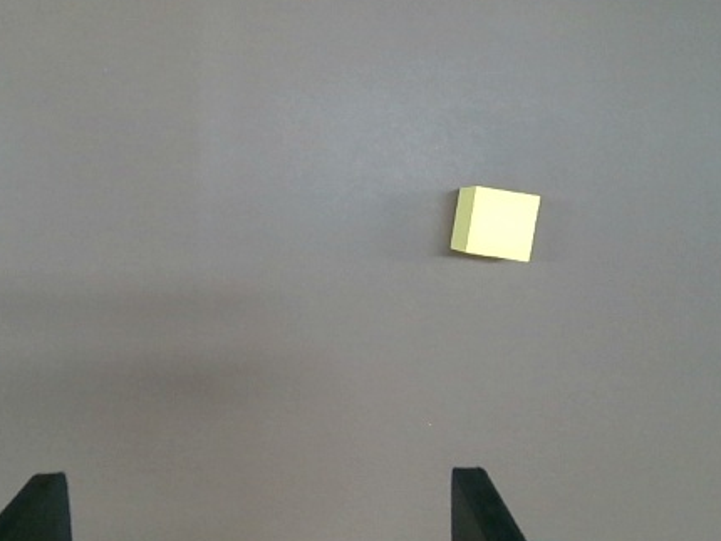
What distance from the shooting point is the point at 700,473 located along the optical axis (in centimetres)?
71.8

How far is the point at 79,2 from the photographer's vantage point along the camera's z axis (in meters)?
0.595

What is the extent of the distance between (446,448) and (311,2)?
470 millimetres

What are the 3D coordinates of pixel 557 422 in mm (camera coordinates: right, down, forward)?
(202, 157, 696)

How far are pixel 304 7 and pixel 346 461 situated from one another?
459 millimetres

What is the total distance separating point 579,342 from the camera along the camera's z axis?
0.688 meters

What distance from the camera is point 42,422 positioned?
640mm

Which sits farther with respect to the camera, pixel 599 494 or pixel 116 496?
pixel 599 494

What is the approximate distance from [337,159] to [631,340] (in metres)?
0.354

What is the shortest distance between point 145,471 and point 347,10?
0.507 m

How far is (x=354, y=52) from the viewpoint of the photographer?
0.629 m

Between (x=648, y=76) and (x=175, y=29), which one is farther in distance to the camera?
(x=648, y=76)

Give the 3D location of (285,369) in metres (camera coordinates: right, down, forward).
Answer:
(-0.077, 0.100, 0.660)

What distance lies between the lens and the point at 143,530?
66.5 cm

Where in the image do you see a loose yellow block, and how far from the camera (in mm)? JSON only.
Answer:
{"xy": [497, 225], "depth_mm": 603}

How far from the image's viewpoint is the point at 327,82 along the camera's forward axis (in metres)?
0.630

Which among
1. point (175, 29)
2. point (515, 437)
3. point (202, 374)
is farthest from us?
point (515, 437)

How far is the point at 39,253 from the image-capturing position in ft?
2.034
